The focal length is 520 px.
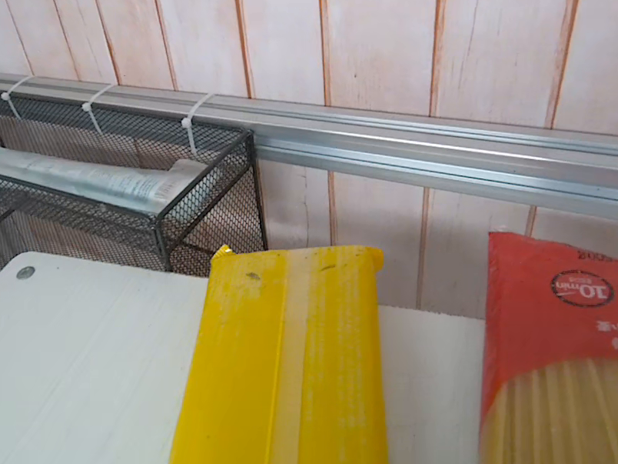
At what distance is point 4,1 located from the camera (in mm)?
451

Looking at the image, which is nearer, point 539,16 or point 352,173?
point 539,16

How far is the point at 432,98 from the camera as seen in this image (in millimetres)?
353

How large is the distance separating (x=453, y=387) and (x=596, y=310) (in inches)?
2.42

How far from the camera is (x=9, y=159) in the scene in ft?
1.295

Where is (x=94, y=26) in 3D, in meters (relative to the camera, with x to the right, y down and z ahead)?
(-0.193, -0.172, 0.429)

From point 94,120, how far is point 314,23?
204mm

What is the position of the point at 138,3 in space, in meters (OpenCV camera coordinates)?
(-0.141, -0.176, 0.399)

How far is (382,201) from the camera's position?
41.4 cm

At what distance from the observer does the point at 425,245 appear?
1.370 feet

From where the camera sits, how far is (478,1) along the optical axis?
1.022 feet

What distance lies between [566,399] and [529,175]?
14.4 centimetres

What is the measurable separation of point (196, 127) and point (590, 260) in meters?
0.257

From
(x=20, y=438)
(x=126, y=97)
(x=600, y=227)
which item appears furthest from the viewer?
(x=126, y=97)

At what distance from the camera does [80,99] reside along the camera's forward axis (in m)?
0.422

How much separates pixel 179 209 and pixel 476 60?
19.9 cm

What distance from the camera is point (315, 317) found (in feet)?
0.766

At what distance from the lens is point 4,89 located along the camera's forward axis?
0.462m

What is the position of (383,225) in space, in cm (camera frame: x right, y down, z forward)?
(5.5, -0.6, 42.5)

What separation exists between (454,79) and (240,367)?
0.224 metres

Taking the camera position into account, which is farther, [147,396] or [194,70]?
[194,70]

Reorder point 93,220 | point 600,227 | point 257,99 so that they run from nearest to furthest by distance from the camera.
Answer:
1. point 93,220
2. point 600,227
3. point 257,99

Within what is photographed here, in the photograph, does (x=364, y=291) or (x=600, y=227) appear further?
(x=600, y=227)
